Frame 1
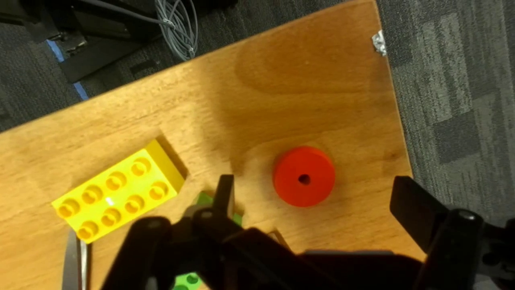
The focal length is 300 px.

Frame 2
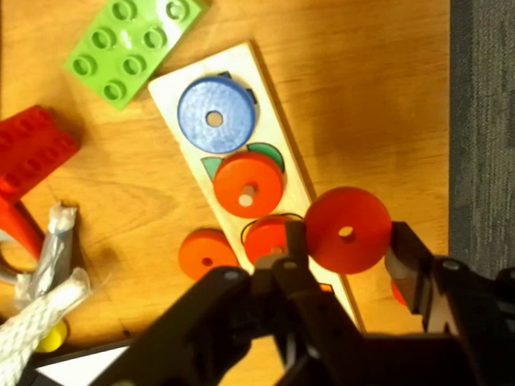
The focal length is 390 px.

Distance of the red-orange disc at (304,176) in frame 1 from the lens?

6.9 in.

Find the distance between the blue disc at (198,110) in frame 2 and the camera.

7.2 in.

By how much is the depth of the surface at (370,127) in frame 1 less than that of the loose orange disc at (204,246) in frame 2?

2.5 in.

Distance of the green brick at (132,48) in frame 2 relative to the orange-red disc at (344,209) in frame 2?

4.5 in.

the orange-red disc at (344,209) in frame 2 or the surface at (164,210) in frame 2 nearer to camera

The orange-red disc at (344,209) in frame 2.

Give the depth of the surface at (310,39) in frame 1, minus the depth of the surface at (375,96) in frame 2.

-1.6 in.

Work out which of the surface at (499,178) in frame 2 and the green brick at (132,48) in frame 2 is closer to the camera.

The green brick at (132,48) in frame 2.

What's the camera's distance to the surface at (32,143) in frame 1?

6.7 in.

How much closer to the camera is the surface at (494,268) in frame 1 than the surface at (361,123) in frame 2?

3.6 in.

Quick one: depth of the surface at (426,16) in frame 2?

7.0 in.

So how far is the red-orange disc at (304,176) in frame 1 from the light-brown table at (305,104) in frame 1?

1.7 in.

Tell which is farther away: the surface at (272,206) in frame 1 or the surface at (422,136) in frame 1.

The surface at (422,136) in frame 1.

